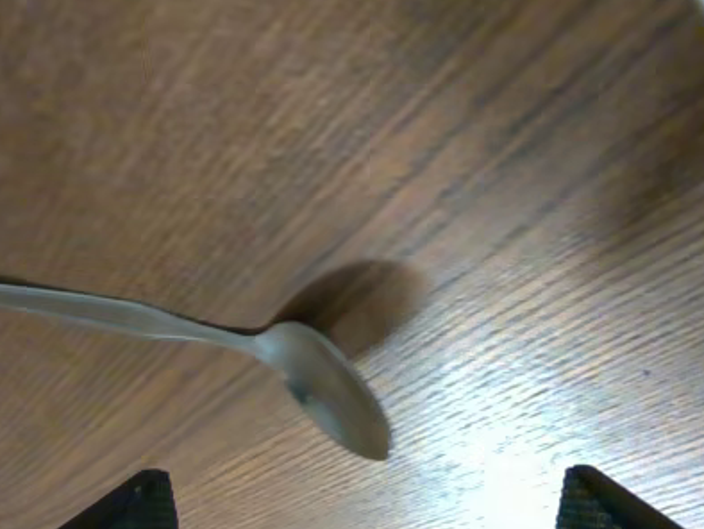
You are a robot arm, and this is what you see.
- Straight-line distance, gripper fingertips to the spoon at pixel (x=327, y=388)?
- 3.5 centimeters
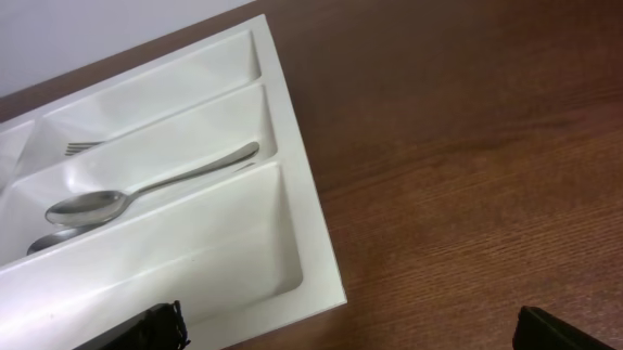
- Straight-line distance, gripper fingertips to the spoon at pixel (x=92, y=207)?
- 30.8 centimeters
